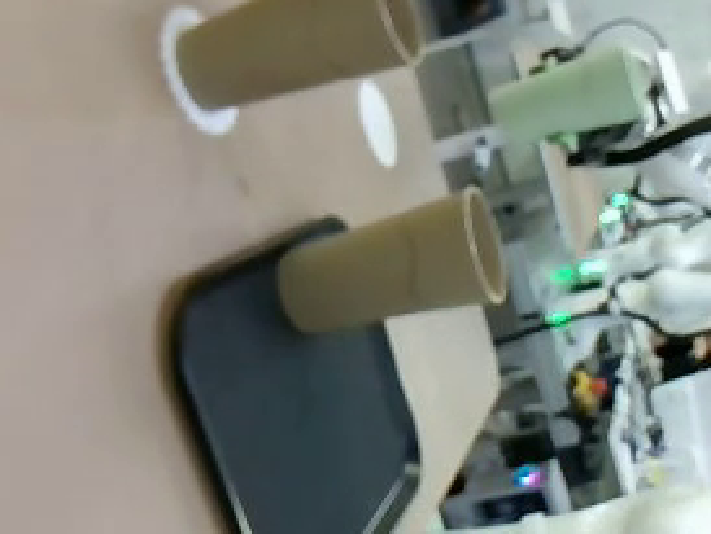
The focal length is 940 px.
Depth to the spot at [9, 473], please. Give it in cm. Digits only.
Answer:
41.8
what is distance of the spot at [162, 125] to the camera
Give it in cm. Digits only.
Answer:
62.4
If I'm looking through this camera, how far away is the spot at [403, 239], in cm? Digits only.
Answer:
67.0
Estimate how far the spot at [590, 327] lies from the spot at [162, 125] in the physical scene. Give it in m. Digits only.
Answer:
2.216
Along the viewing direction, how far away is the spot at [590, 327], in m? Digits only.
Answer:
2.671
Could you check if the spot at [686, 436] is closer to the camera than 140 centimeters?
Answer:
No.
